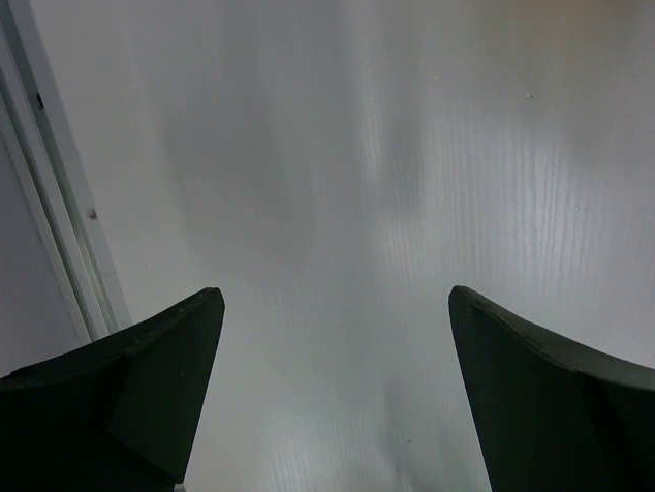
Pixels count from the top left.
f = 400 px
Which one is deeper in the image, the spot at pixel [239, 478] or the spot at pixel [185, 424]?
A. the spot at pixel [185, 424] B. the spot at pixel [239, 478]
B
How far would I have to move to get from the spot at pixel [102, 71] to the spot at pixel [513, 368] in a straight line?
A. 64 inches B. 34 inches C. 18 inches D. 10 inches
D
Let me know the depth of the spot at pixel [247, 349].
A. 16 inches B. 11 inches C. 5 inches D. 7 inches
B
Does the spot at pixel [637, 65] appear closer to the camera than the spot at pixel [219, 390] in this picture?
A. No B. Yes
B
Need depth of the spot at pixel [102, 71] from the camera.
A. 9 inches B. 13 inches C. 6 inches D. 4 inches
A
